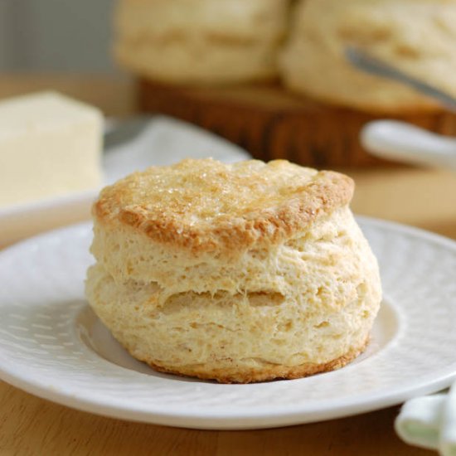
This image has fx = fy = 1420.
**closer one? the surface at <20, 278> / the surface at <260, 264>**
surface at <260, 264>

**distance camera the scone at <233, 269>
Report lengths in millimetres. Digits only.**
343

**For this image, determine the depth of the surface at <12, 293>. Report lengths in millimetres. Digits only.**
395

